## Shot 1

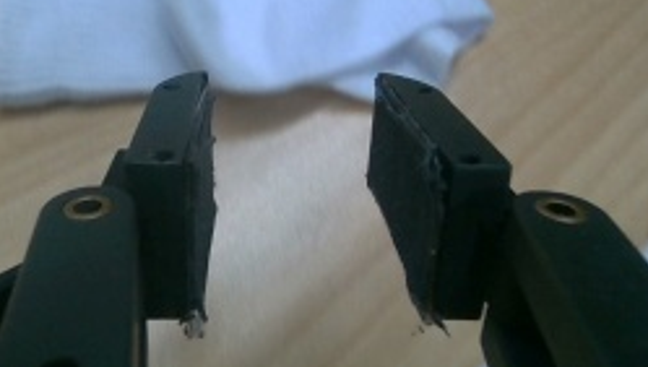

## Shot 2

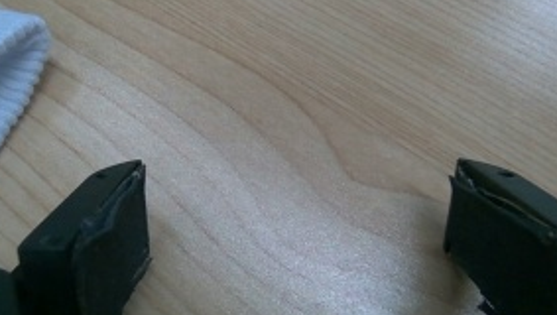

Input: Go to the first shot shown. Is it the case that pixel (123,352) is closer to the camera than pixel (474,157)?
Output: Yes
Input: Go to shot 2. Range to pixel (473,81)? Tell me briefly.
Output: Roughly 12.9 centimetres from the viewpoint.
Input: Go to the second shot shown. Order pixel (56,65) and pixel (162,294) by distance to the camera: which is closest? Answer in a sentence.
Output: The closer one is pixel (162,294).
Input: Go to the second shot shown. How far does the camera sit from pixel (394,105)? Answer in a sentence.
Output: It's 12.4 centimetres away.
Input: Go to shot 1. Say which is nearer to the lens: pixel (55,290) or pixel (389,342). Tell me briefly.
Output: Looks like pixel (55,290).
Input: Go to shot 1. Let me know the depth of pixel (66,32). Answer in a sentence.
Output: Pixel (66,32) sits about 16.9 centimetres away.
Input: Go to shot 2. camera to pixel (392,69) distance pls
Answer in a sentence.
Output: I'd say 13.0 centimetres.
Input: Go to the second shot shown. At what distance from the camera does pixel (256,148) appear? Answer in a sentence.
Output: The camera is 11.7 centimetres from pixel (256,148).
